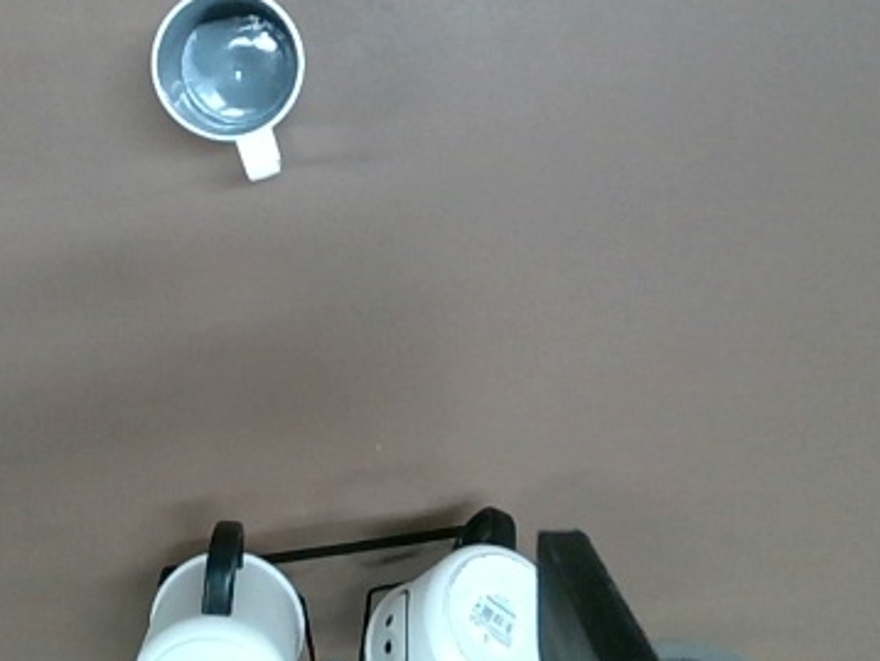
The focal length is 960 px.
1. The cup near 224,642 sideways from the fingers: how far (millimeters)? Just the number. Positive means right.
-37
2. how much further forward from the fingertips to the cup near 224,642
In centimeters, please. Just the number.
31.1
